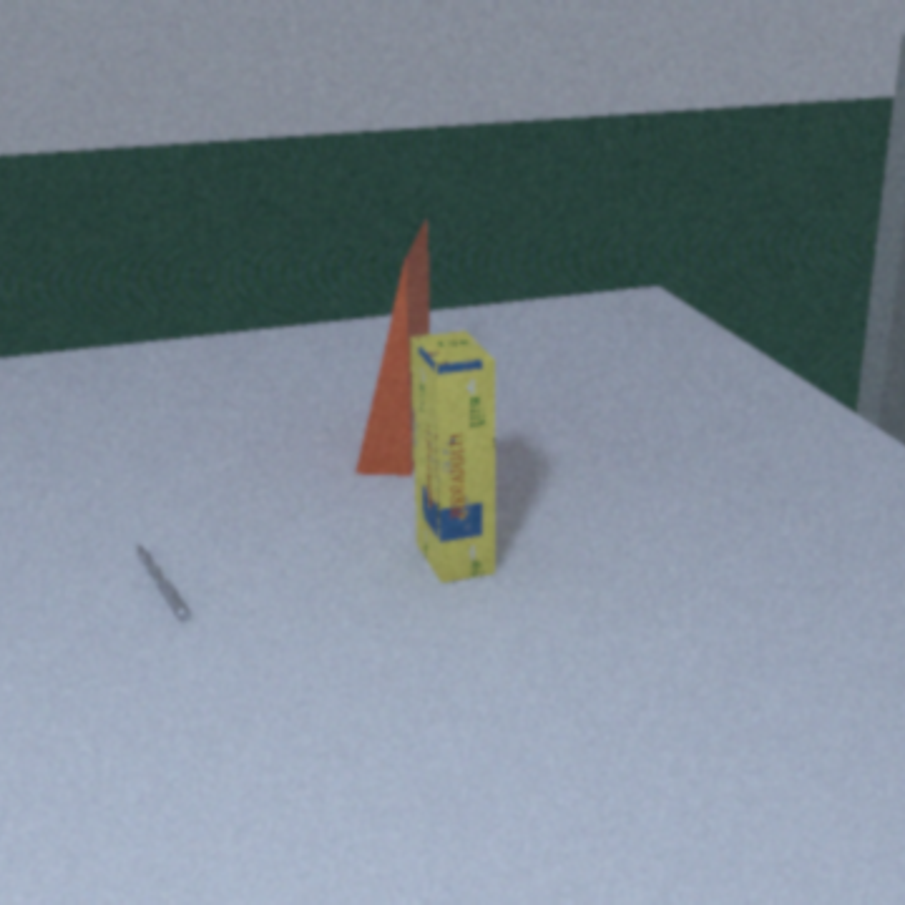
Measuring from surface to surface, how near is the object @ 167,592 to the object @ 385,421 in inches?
5.0
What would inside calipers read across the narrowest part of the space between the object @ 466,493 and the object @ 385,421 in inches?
3.0
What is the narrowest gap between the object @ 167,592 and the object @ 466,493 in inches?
4.3
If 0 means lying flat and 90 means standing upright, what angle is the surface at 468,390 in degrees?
90
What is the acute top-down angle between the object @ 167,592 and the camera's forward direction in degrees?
27
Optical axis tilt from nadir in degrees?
66
